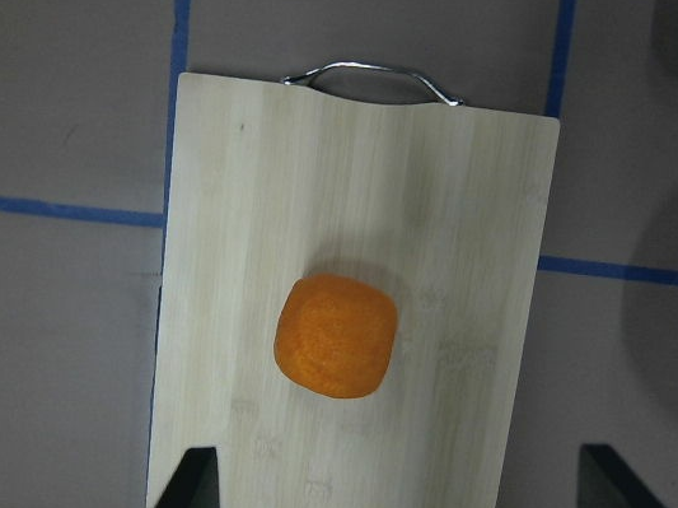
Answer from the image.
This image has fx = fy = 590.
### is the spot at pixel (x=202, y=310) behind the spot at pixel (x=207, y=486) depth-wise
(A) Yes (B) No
A

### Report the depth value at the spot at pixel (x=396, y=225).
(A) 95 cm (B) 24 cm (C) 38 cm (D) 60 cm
C

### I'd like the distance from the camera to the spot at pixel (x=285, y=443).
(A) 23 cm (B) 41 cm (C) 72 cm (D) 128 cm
B

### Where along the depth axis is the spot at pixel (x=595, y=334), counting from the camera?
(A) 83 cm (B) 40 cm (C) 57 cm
B

